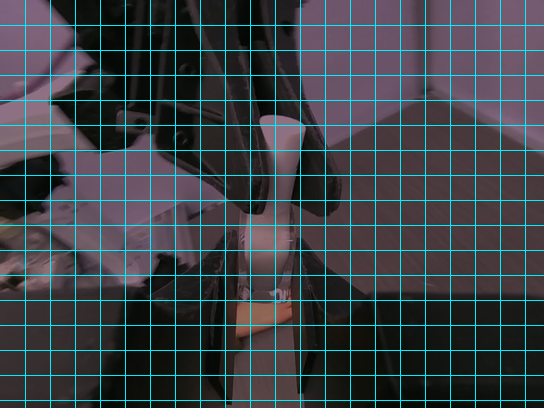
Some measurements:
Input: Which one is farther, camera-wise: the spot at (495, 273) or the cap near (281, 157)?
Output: The spot at (495, 273)
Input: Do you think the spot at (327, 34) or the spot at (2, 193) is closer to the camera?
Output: The spot at (2, 193)
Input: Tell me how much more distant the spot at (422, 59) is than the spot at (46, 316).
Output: Approx. 0.805 m
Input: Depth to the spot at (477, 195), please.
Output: Approx. 0.603 m
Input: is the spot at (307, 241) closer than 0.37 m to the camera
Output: Nope
